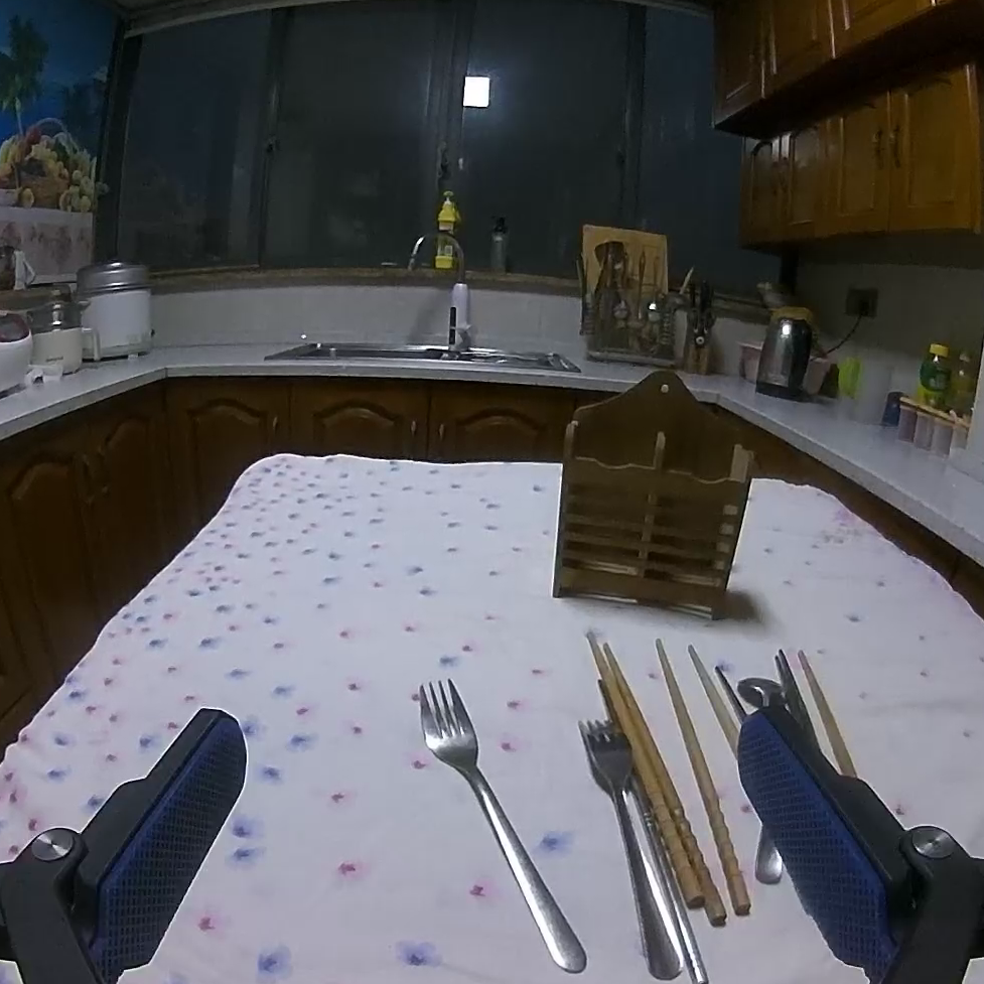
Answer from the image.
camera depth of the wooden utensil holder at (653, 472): 458 millimetres.
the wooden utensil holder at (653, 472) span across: 147 millimetres.
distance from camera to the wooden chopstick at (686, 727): 353 millimetres.
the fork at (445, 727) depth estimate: 339 millimetres.
